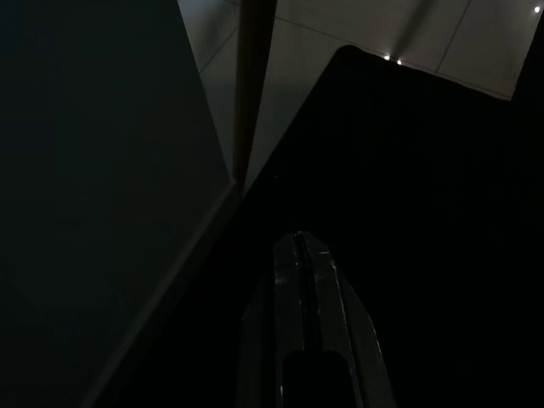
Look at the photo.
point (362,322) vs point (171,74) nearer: Point (362,322)
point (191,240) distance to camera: 27 inches
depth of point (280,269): 3 inches
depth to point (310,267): 3 inches
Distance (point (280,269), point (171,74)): 15 inches
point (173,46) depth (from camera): 16 inches
